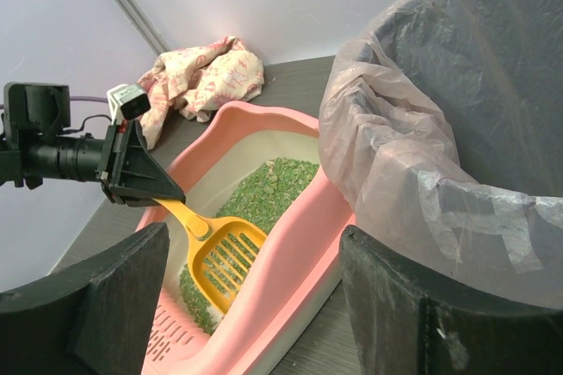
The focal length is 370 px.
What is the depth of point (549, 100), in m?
0.285
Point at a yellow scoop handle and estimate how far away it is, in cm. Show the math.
Position in the image: (188, 218)
Endpoints: (168, 199), (206, 235)
Size in pixels = √((206 - 168)² + (235 - 199)²) = 52 px
Physical size ≈ 6.8 cm
Distance = focal length × physical size / size in pixels = 370 × 6.8 / 52 = 48.4 cm
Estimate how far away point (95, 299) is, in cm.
8.5
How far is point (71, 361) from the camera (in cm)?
7.5
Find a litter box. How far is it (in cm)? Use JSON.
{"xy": [254, 134], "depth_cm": 59.8}
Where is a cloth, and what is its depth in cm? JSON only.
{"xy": [201, 77], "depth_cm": 82.4}
